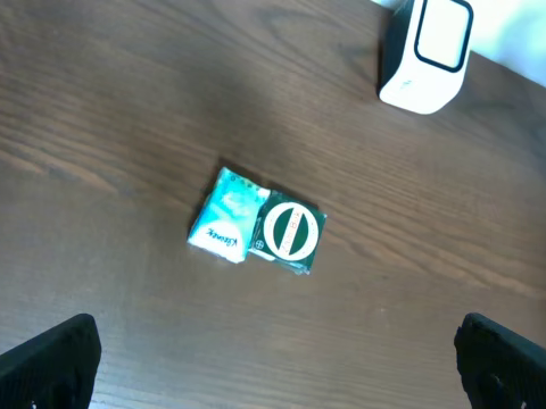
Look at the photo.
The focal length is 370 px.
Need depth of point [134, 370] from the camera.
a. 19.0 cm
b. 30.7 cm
b.
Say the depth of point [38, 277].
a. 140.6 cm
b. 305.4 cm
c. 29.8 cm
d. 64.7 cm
c.
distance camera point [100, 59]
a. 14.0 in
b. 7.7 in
a.
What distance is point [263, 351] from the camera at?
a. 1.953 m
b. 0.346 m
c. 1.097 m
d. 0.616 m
b.
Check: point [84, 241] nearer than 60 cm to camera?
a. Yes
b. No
a.
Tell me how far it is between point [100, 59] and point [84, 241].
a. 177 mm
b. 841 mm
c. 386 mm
a.
